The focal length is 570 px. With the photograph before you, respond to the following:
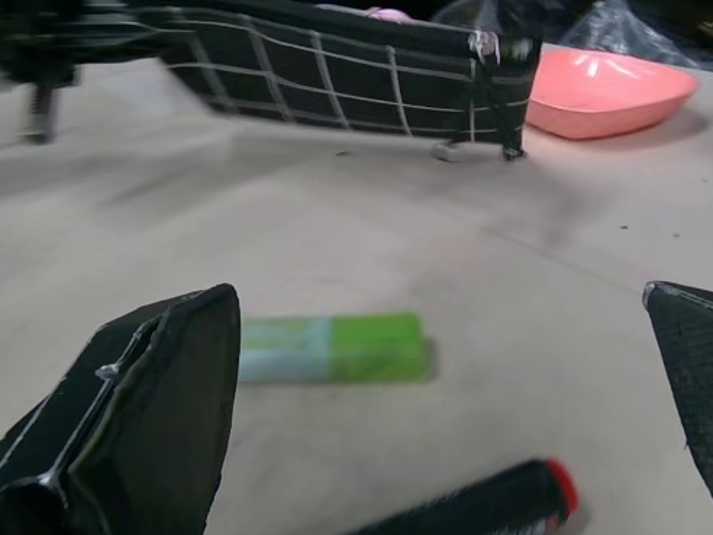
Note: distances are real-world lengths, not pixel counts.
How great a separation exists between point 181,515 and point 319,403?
134 millimetres

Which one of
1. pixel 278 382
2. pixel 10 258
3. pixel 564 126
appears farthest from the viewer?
pixel 564 126

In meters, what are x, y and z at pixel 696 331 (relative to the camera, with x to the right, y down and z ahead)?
(0.051, 0.010, 0.085)

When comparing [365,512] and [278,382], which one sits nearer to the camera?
[365,512]

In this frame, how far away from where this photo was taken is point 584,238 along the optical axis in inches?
11.42

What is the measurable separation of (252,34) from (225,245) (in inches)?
4.56

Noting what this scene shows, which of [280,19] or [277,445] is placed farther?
[280,19]

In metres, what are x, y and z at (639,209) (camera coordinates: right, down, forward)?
(0.159, -0.033, 0.313)

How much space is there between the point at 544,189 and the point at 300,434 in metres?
0.218

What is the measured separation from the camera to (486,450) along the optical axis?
185mm

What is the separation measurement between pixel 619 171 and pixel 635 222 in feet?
0.216

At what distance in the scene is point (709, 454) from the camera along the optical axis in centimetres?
8.2

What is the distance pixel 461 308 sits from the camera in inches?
9.70

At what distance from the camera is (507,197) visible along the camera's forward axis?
12.88 inches

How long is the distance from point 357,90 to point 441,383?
191mm

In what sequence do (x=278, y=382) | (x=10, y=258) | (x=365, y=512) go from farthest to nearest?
(x=10, y=258) → (x=278, y=382) → (x=365, y=512)

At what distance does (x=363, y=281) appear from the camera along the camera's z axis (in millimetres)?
265

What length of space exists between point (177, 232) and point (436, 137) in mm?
168

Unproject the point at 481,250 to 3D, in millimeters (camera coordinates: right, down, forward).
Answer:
(63, -9, 284)

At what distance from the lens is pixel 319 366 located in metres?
0.213

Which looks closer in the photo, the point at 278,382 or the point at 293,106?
the point at 278,382

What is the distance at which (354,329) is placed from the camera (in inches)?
8.61

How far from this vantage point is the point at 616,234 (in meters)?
0.293
